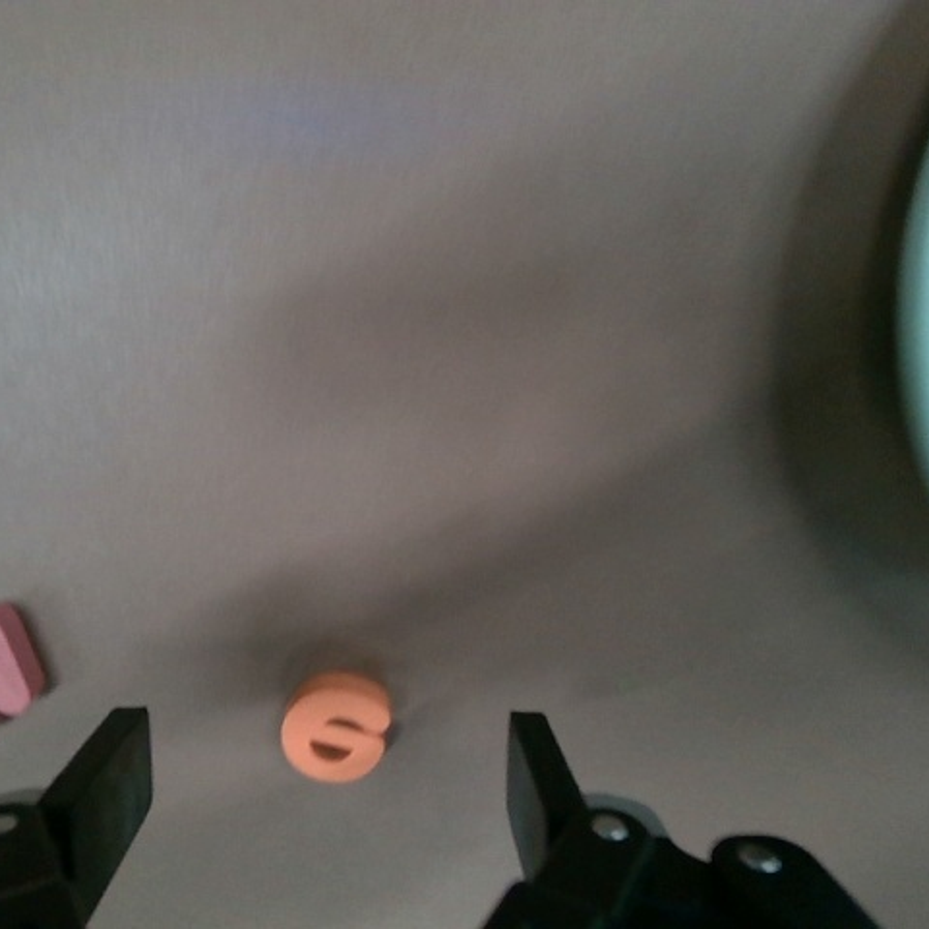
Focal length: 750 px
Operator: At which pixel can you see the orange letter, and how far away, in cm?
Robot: (337, 728), 18 centimetres
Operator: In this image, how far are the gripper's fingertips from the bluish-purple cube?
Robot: no bluish-purple cube in this image
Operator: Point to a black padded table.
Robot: no black padded table visible
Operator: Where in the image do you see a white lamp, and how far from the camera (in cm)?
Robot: not in this picture
